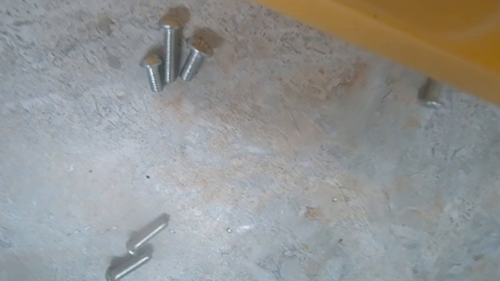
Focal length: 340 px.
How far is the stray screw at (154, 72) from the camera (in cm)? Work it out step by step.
Actual size ≈ 1.4 cm
Edge pixels: (147, 55), (162, 88)
Size in the image = √((162 - 147)² + (88 - 55)²) = 36 px
Distance = focal length × actual size / size in the image = 340 × 1.4 / 36 = 13.2 cm
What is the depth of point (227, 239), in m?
0.169
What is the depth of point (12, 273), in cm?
17.2
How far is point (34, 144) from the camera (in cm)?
15.2
